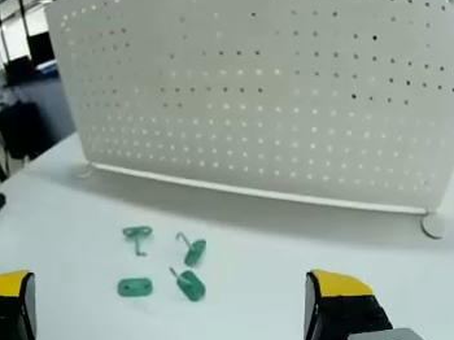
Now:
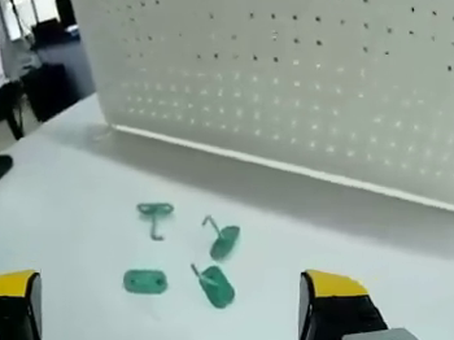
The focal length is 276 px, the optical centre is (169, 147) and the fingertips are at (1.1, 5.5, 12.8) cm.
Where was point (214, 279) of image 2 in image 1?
[189, 279]
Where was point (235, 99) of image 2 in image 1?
[196, 138]
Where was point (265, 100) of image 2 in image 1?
[220, 138]
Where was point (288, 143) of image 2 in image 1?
[241, 171]
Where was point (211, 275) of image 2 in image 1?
[187, 276]
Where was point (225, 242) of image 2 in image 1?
[195, 252]
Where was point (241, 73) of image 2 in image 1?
[200, 118]
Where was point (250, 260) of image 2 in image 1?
[218, 264]
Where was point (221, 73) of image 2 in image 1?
[183, 118]
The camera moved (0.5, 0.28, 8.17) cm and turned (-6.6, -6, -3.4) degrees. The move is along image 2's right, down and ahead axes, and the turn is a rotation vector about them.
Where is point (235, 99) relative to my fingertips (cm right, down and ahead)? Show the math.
Match in image 1: (196, 138)
Lens distortion: small
Without the rotation = (196, 138) rotated by (6.6, 6, 3.4) degrees = (228, 108)
Parallax in y = 108 - 99 = 9 px, too small to triangulate
Depth by eye ~ 34.9 cm
Right of the camera ~ 8.6 cm
Down from the camera ~ -6.3 cm
Offset = (right, down, depth) - fingertips = (8.6, -6.3, 34.9) - (1.1, 5.5, 12.8) = (7.5, -11.8, 22.1) cm
Between the fingers? no
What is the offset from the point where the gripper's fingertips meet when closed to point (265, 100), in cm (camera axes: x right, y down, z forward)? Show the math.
Match in image 1: (220, 138)
Lens distortion: too large to triangulate
Depth by eye ~ 32.2 cm
Right of the camera ~ 11.8 cm
Down from the camera ~ -5.8 cm
Offset = (right, down, depth) - fingertips = (11.8, -5.8, 32.2) - (1.1, 5.5, 12.8) = (10.7, -11.3, 19.4) cm
Between the fingers? no
